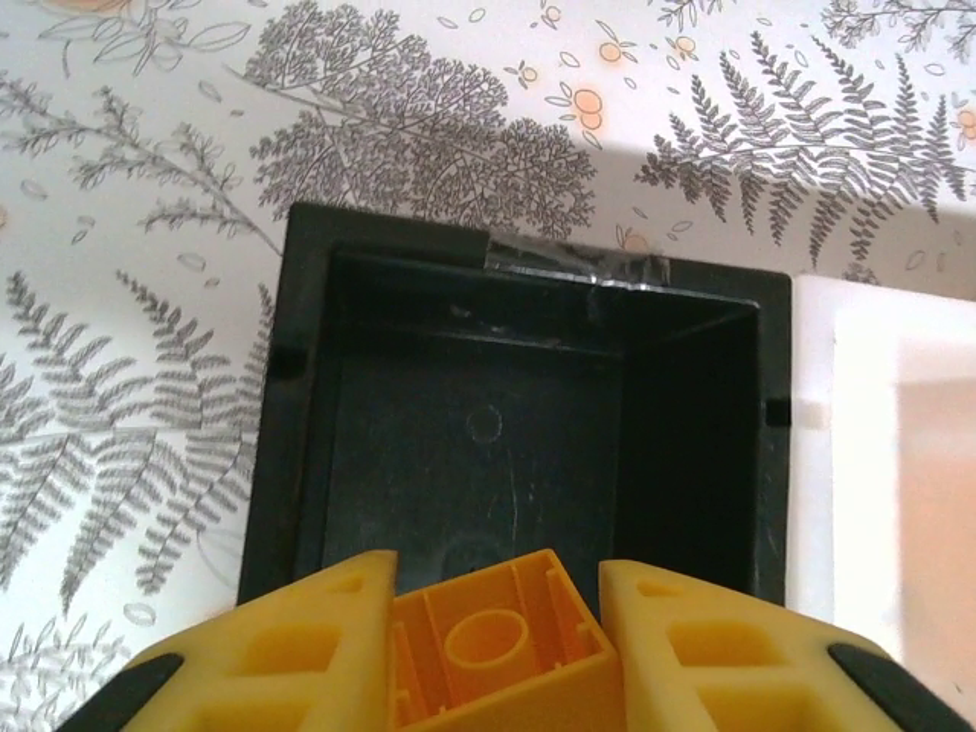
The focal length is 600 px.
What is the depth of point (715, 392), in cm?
15.8
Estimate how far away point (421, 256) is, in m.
0.129
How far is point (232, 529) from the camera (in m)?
0.185
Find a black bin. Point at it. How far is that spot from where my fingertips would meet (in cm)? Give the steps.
Where the fingertips would meet: at (504, 584), depth ≈ 9.4 cm
Black bin: at (482, 400), depth ≈ 20.3 cm
Ahead = object depth − fingertip depth = 20.3 − 9.4 = 10.9 cm
Right of the fingertips ≈ -0.5 cm
Down from the fingertips ≈ -2.3 cm
Total distance = √(ahead² + right² + down²) = √(10.9² + (-0.5)² + (-2.3)²) = 11.2 cm
